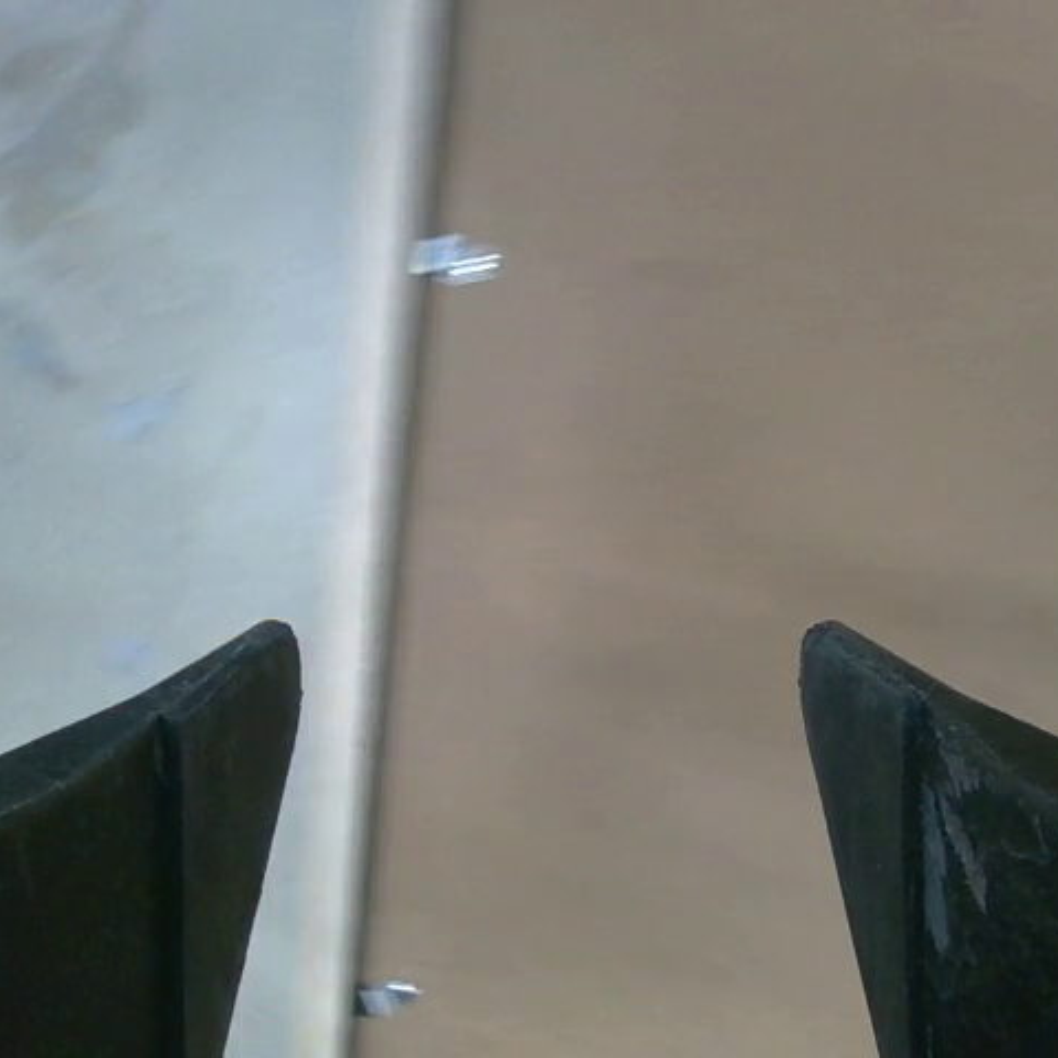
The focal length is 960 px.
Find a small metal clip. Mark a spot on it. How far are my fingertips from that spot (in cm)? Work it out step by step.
Where the fingertips would meet: at (549, 643), depth: about 15.0 cm
Small metal clip: at (461, 263), depth: about 23.8 cm
Forward = object depth - fingertip depth = 23.8 - 15.0 = 8.8 cm
Right of the fingertips: about -2.3 cm
Down from the fingertips: about -8.6 cm
Straight-line distance = sqrt(forward^2 + right^2 + down^2) = sqrt(8.8^2 + (-2.3)^2 + (-8.6)^2) = 12.5 cm
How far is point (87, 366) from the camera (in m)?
0.262
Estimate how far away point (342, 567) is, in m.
0.256
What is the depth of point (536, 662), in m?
0.243
